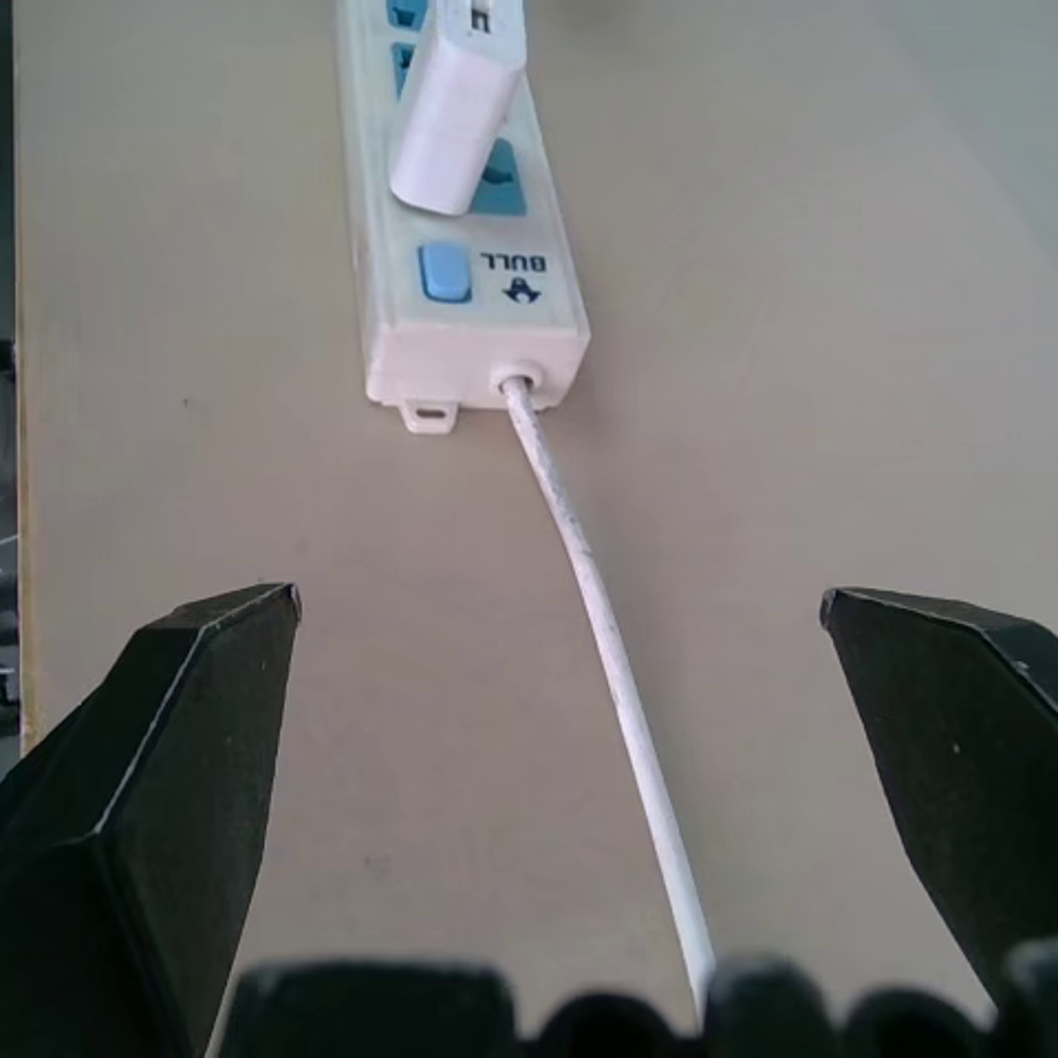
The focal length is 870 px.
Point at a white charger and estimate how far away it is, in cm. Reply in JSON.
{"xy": [468, 67], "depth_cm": 20.5}
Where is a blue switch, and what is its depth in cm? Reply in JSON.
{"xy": [444, 258], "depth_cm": 22.8}
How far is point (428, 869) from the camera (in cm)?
19.5
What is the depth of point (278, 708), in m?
0.097
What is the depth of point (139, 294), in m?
0.247
